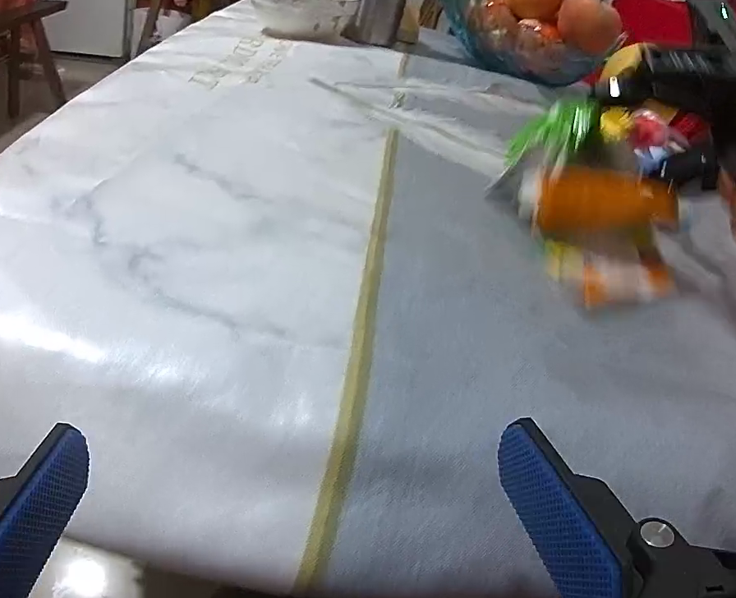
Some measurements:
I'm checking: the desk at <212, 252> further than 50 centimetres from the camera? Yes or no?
no
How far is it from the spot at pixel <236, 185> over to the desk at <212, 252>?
approx. 5.6 centimetres
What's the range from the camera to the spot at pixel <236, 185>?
approx. 23.7 centimetres
